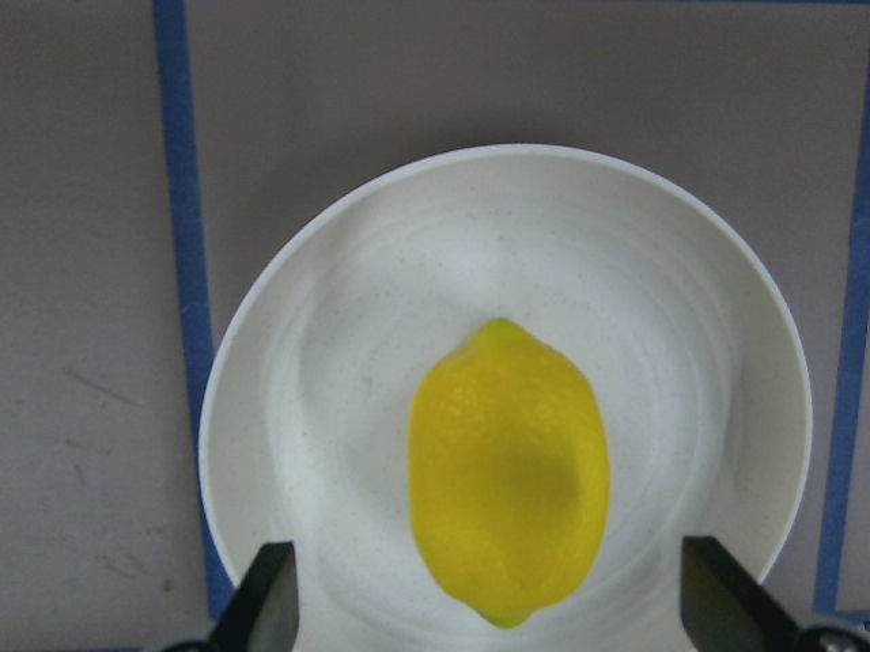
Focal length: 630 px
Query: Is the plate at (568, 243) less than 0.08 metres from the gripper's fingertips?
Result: No.
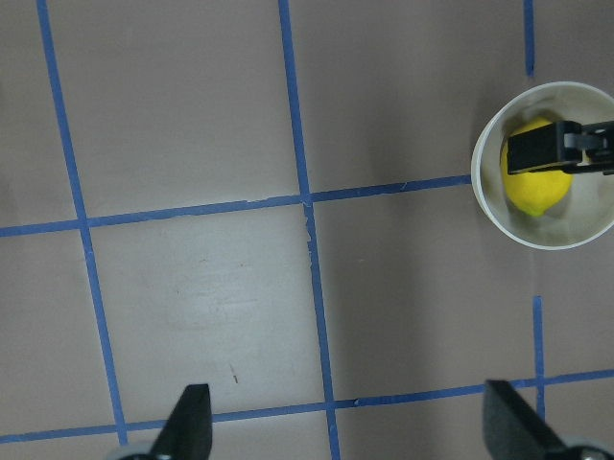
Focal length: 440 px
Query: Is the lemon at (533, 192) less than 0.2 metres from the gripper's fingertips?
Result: No.
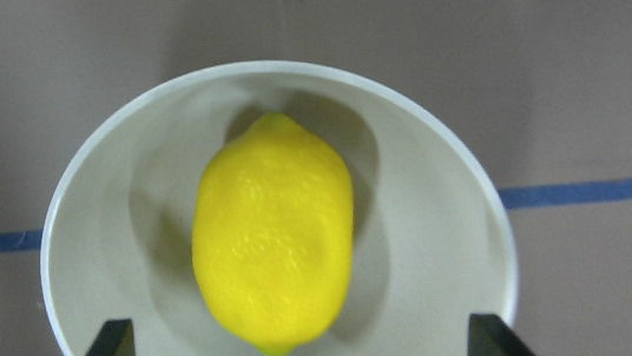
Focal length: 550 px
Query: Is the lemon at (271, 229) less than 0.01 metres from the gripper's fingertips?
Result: No.
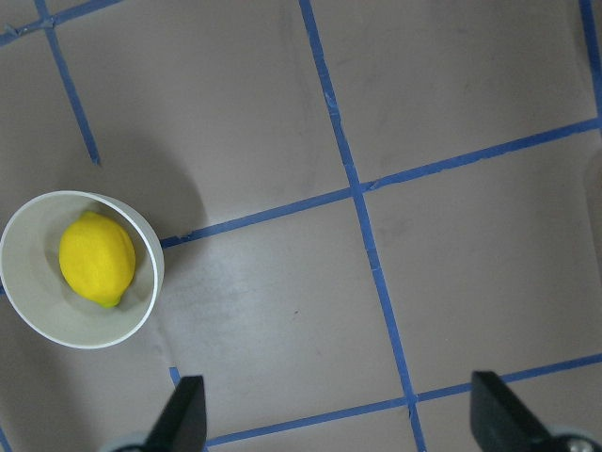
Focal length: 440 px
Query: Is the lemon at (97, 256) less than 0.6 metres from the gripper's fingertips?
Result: Yes.
